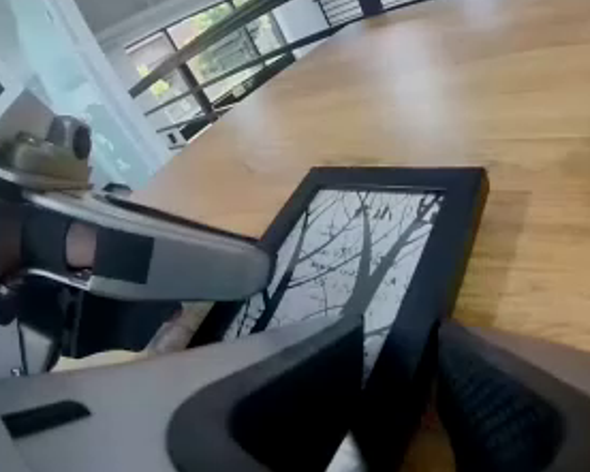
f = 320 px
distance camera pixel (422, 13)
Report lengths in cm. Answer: Around 49.6 cm.
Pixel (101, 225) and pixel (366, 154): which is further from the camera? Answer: Pixel (366, 154) is the more distant one.
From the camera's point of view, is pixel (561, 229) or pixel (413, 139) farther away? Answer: Pixel (413, 139) is further.
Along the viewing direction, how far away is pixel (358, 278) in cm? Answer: The camera is 13.6 cm from pixel (358, 278).
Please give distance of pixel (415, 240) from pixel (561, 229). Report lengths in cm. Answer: 6.4 cm or so.
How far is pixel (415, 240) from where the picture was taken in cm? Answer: It's about 12.7 cm away.
